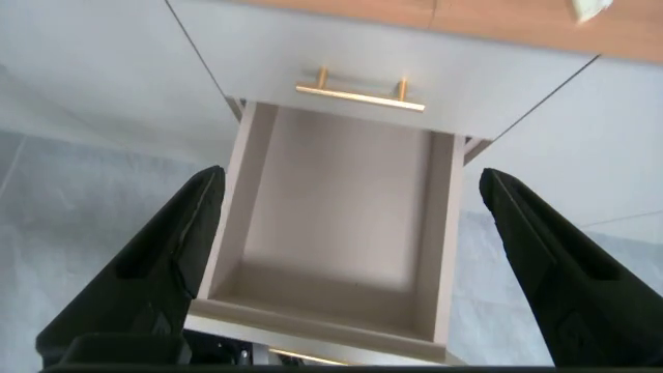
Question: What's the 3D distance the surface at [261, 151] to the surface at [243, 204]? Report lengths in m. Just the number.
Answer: 0.106

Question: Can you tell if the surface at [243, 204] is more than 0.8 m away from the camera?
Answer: nope

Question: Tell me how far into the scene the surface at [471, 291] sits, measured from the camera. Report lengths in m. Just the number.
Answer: 0.929

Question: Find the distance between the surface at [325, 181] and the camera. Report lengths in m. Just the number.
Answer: 0.647

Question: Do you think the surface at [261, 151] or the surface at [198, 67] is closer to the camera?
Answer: surface at [198, 67]

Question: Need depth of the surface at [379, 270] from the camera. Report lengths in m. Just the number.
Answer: 0.616

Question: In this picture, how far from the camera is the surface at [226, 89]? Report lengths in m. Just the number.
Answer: 0.436

